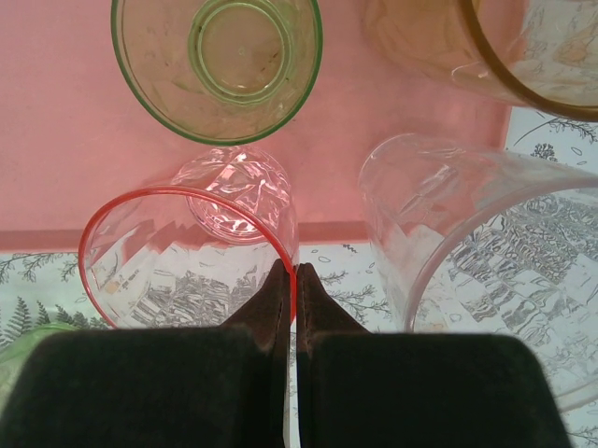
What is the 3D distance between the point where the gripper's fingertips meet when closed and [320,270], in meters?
0.11

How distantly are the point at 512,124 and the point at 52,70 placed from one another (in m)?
0.27

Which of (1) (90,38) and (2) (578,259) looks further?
(2) (578,259)

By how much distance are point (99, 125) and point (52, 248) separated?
90 millimetres

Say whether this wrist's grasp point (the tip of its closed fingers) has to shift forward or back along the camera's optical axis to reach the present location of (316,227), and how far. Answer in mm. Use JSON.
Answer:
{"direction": "forward", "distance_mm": 92}

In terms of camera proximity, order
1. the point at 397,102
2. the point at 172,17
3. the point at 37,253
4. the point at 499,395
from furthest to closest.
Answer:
the point at 37,253, the point at 397,102, the point at 172,17, the point at 499,395

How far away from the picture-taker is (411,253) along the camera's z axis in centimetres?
11.3

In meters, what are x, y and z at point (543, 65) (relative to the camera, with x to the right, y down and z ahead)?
(0.141, -0.091, 0.212)

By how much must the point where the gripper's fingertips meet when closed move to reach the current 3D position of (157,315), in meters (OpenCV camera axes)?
(-0.060, 0.021, 0.008)

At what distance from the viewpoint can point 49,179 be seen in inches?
8.82

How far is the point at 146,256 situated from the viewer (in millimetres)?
162

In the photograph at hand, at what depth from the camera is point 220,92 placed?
207 mm

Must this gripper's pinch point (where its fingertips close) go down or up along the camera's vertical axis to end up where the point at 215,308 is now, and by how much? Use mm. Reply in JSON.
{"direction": "down", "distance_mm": 21}

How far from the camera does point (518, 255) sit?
26.0 cm

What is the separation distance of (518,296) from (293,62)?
232mm

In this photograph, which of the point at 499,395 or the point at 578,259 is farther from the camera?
the point at 578,259

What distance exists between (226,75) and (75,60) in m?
0.08

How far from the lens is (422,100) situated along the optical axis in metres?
0.21

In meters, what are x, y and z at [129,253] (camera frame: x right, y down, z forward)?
(-0.073, 0.013, 0.157)

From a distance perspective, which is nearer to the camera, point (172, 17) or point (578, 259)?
point (172, 17)

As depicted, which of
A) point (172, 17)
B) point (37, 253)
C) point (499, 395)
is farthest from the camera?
point (37, 253)

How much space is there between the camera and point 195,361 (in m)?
0.03

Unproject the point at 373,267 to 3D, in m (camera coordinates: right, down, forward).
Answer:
(0.051, 0.032, 0.259)

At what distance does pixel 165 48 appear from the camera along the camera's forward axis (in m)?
0.20

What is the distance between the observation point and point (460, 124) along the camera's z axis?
8.65 inches

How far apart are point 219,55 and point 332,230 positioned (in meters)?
0.12

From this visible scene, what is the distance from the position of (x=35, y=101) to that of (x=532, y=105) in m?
0.24
